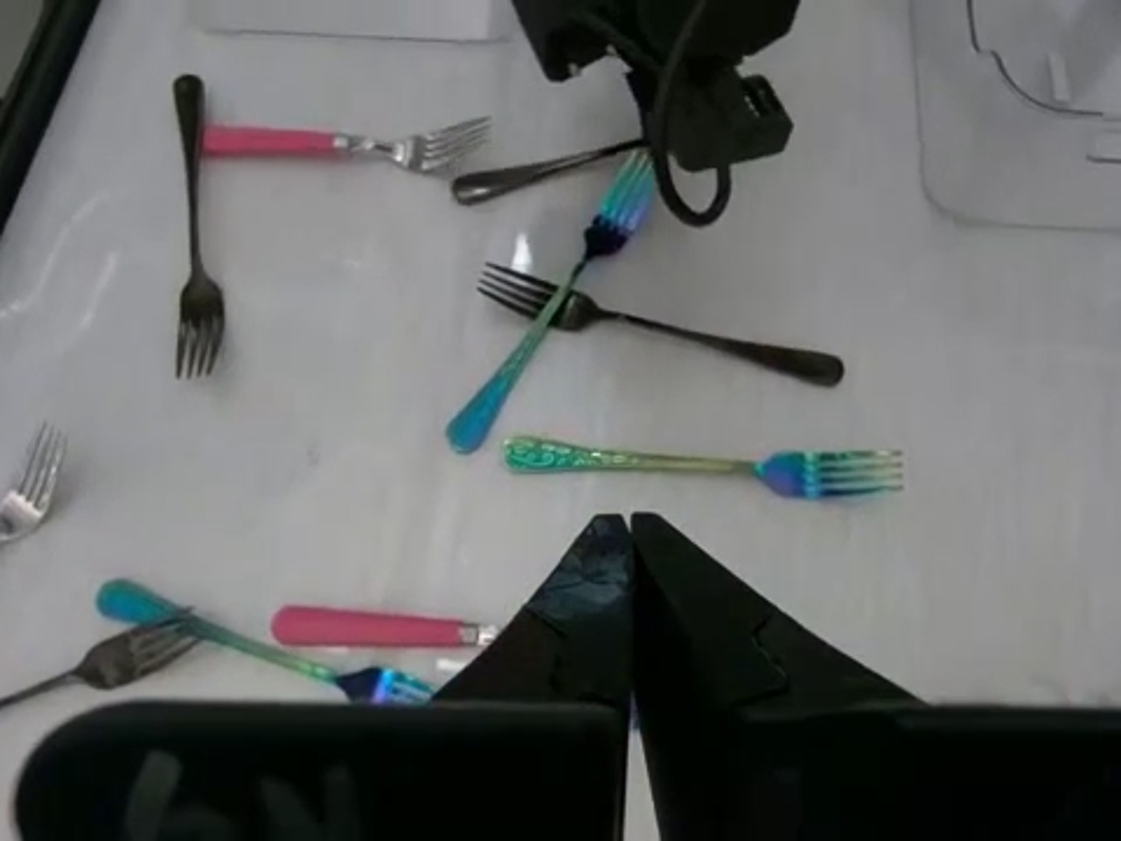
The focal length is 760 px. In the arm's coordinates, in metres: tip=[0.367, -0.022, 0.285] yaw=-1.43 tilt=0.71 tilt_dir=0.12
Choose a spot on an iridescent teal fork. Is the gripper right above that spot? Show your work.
Iridescent teal fork: pixel (855, 470)
Where the gripper would land: (560, 672)
Gap right in the image: about 0.157 m
Gap up in the image: about 0.102 m
Image right, in the arm's axes = (cos(yaw), sin(yaw)) = (cos(-1.43), sin(-1.43)) = (0.140, -0.990)
Image up, in the arm's axes = (-sin(yaw), cos(yaw)) = (0.990, 0.140)
Move = gap right * image right + gap up * image up = 0.157 * (0.140, -0.990) + 0.102 * (0.990, 0.140) = (0.123, -0.141) m
New position = tip + move = (0.367, -0.022) + (0.123, -0.141) = (0.490, -0.163) m
Distance to move = sqrt(0.123^2 + (-0.141)^2) = 0.187 m
Lined up (within 0.02 m)? 0.187 >= 0.02, so no
